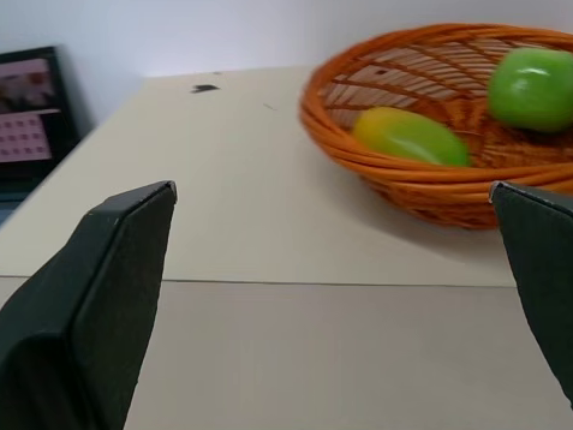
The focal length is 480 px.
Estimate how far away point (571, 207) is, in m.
0.08
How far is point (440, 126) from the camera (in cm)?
34.6
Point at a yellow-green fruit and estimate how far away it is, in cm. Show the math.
Pixel: (412, 137)
Endpoints: (354, 122), (467, 150)
Apparent size = √((467 - 354)² + (150 - 122)²) = 116 px
Real size ≈ 8.7 cm
Depth = focal length × real size / apparent size = 480 × 8.7 / 116 = 36.0 cm
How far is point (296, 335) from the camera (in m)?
0.28
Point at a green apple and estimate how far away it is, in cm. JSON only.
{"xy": [537, 85], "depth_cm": 36.3}
